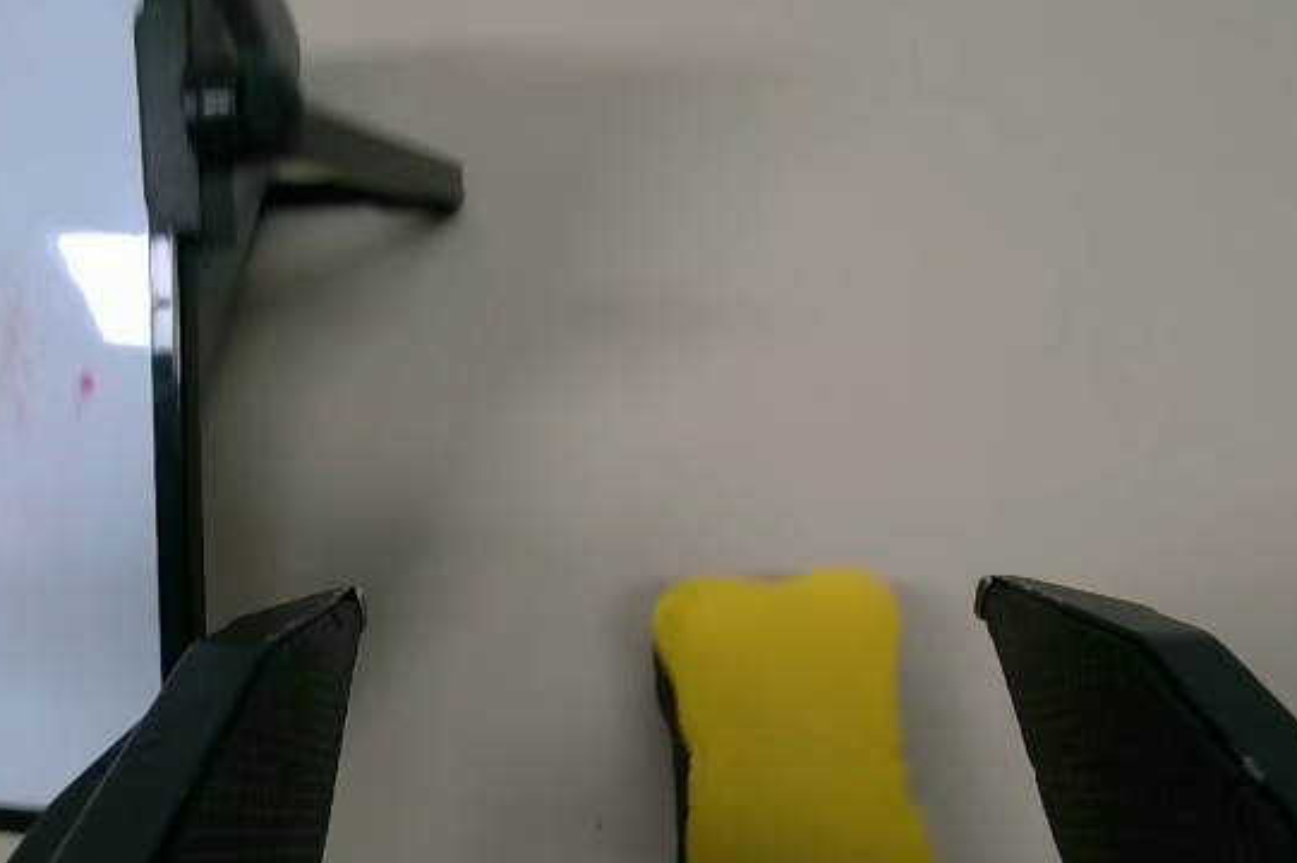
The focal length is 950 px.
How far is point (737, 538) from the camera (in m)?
0.175
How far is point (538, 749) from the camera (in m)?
0.161
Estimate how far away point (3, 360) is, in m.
0.149
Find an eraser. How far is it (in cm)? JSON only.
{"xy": [813, 816], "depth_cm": 14.3}
